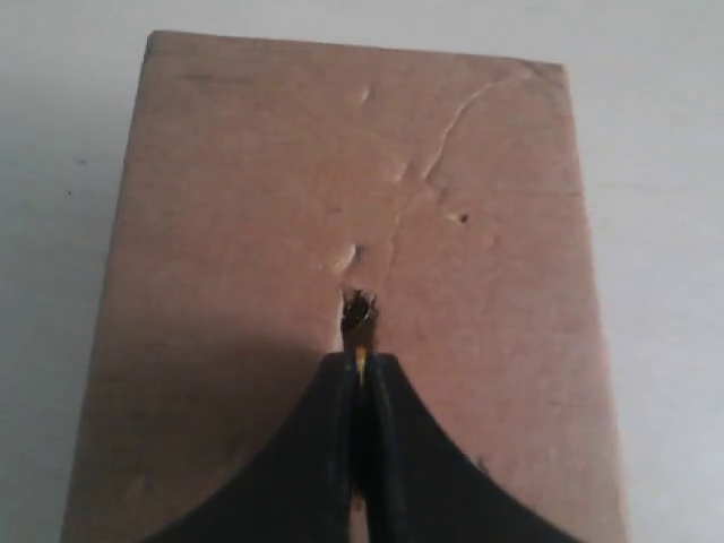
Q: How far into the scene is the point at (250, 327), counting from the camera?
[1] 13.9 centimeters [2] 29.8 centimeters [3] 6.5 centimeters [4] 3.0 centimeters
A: 1
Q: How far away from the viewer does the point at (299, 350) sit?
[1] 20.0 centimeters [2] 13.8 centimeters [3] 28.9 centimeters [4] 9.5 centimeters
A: 2
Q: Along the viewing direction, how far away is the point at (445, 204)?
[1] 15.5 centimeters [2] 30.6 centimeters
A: 1
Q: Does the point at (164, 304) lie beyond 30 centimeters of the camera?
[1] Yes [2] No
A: 2
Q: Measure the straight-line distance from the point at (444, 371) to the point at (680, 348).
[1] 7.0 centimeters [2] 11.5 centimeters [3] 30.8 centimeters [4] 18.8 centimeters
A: 4
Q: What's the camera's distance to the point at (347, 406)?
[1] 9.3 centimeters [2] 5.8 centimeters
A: 1
